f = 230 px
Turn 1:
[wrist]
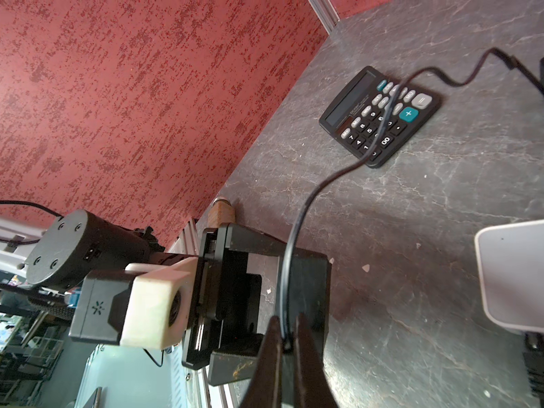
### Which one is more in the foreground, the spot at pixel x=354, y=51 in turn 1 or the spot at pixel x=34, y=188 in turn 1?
spot at pixel x=354, y=51 in turn 1

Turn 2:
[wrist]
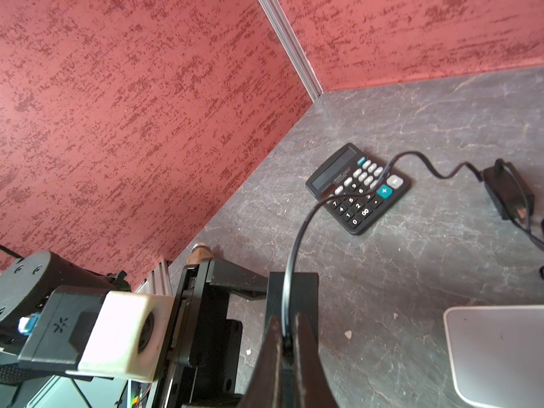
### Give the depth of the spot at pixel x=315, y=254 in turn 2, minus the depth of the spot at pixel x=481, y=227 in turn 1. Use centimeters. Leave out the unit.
18.1

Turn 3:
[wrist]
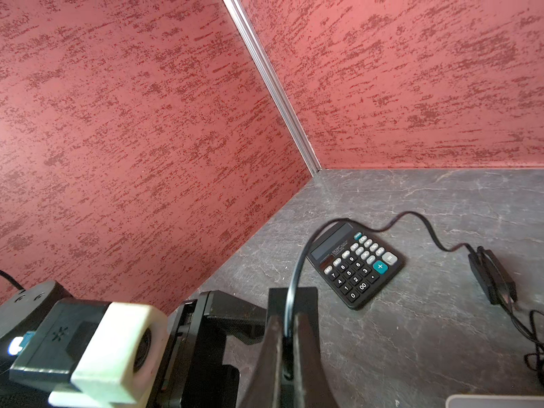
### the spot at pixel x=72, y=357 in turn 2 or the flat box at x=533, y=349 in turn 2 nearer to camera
spot at pixel x=72, y=357 in turn 2

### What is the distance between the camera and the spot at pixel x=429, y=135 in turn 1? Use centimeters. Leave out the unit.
27.6

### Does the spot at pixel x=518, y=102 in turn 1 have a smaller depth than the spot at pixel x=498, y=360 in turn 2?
no

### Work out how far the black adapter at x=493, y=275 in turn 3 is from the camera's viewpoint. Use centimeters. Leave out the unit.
25.8

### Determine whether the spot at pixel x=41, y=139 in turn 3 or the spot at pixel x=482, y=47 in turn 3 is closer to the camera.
spot at pixel x=482, y=47 in turn 3

